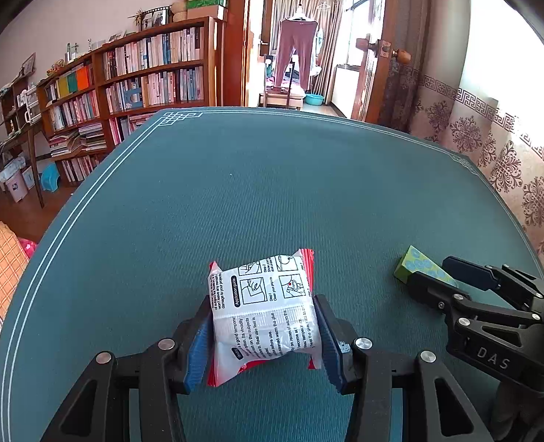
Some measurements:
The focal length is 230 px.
(1) At what distance from the camera does pixel column 439, row 363 appear in centimetres?
Solution: about 5.3 centimeters
(2) Tell me the distance between the camera and pixel column 187, row 87. (in centimetres)
Solution: about 106.8 centimeters
(3) Depth of pixel column 241, row 123 from the viewer in centimetres?
Solution: about 34.4 centimeters
(4) What's the z-distance of pixel column 107, row 280 from the camera in centimetres?
Solution: about 13.4 centimeters
(5) Tell me the distance between pixel column 439, row 363 and pixel column 187, row 87. (in centimetres)
Solution: about 141.4 centimeters
(6) For this image, determine the depth of pixel column 154, row 296. (in centimetres)
Solution: about 13.1 centimeters
